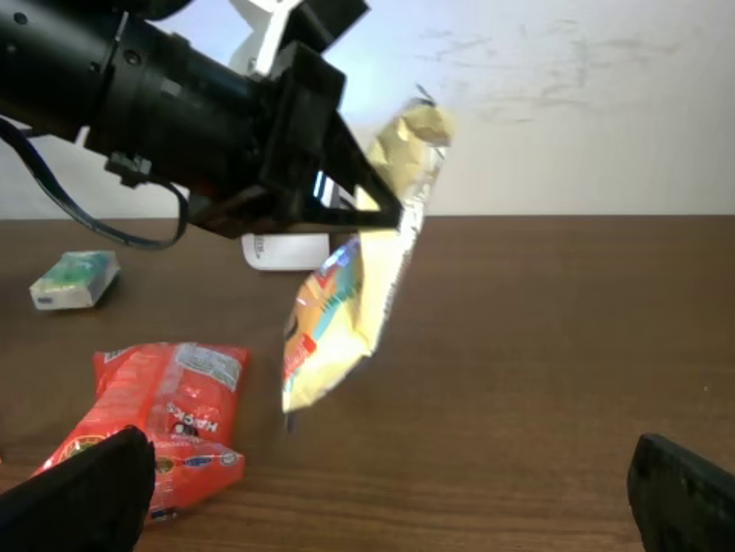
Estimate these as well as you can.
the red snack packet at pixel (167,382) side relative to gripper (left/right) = Left.
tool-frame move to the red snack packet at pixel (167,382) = Left 13.8 cm, then down 11.7 cm, then forward 17.8 cm.
